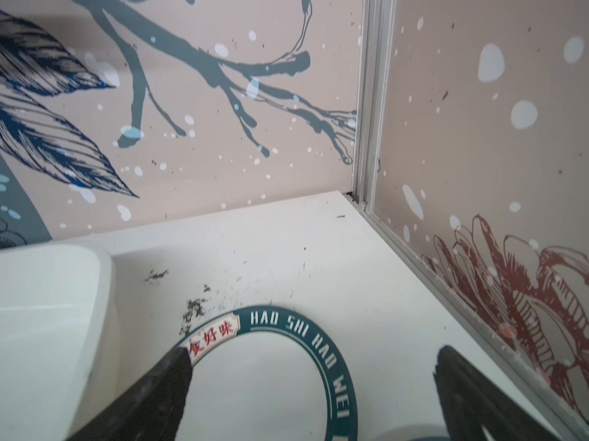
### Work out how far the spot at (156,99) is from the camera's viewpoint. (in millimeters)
397 mm

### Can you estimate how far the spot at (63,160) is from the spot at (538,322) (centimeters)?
65.2 cm

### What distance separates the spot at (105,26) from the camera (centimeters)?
34.5 cm

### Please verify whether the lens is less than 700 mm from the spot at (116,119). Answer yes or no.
yes

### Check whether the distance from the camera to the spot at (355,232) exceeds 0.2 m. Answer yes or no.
yes

